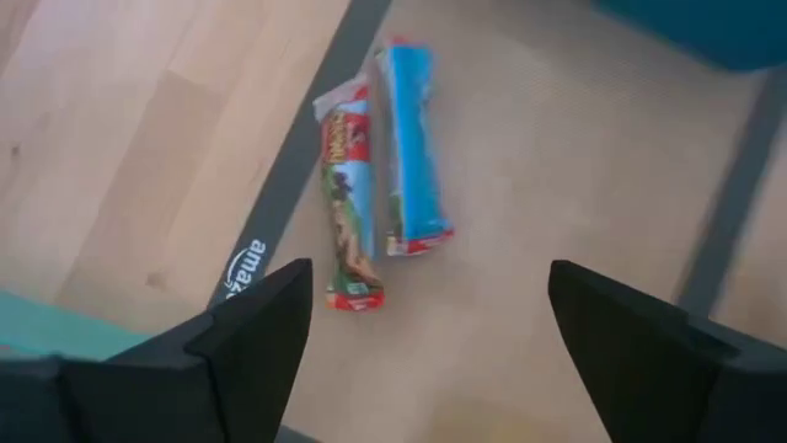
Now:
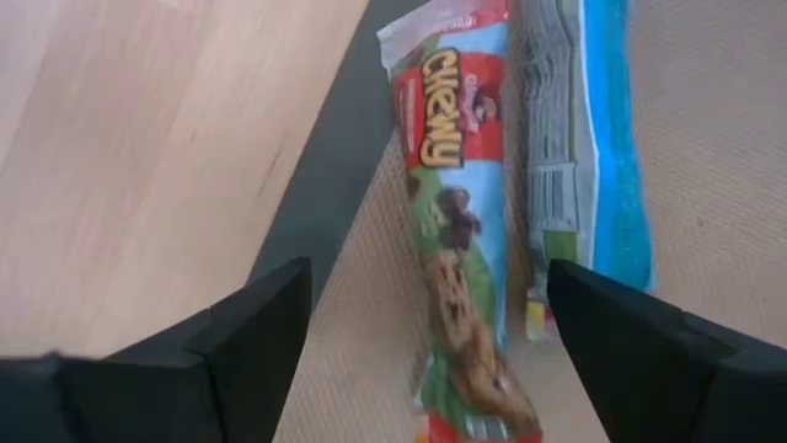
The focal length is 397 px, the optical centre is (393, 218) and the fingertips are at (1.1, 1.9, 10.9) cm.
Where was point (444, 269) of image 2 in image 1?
[335, 210]
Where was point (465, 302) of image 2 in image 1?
[343, 223]
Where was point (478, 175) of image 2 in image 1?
[352, 167]
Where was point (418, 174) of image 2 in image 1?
[326, 167]
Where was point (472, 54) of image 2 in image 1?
[351, 113]
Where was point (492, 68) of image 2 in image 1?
[360, 119]
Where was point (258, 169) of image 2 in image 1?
[251, 168]
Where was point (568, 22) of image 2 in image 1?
[391, 98]
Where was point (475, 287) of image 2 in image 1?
[348, 216]
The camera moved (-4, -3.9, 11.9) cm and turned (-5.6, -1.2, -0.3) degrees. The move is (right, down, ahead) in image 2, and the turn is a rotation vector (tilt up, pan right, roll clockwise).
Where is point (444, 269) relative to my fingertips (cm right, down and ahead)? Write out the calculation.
In image 1: (335, 210)
Lens distortion: small
Corrected for the turn = (335, 210) rotated by (5.6, 1.2, 0.3) degrees = (343, 171)
Parallax in x = 343 − 444 = -101 px
Pixels from centre = 343 − 393 = -50 px
Depth = (focal length × move right − pixels from centre × move ahead) / parallax = (397 × (-4) − (-50) × 11.9) / (-101) = (-1588 − (-595)) / (-101) = -993 / (-101) = 9.8 cm
Right of the camera = (x − centre x) × depth / focal length = (444 − 393) × 9.8 / 397 = 1.3 cm
Down from the camera = (y − centre y) × depth / focal length = (269 − 218) × 9.8 / 397 = 1.3 cm
From the fingertips = (right, down, depth) − fingertips = (1.3, 1.3, 9.8) − (1.1, 1.9, 10.9) = (0.2, -0.6, -1.1) cm
Between the fingers? yes
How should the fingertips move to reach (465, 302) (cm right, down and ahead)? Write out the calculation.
In image 1: (343, 223)
Lens distortion: small
Corrected for the turn = (343, 223) rotated by (5.6, 1.2, 0.3) degrees = (351, 184)
Parallax in y = 184 − 302 = -118 px
Pixels from centre = 184 − 218 = -34 px
Depth = (focal length × move down − pixels from centre × move ahead) / parallax = (397 × (-3.9) − (-34) × 11.9) / (-118) = (-1548.3 − (-404.6)) / (-118) = -1143.7 / (-118) = 9.7 cm
Right of the camera = (x − centre x) × depth / focal length = (465 − 393) × 9.7 / 397 = 1.8 cm
Down from the camera = (y − centre y) × depth / focal length = (302 − 218) × 9.7 / 397 = 2.1 cm
From the fingertips = (right, down, depth) − fingertips = (1.8, 2.1, 9.7) − (1.1, 1.9, 10.9) = (0.7, 0.2, -1.2) cm
Between the fingers? yes
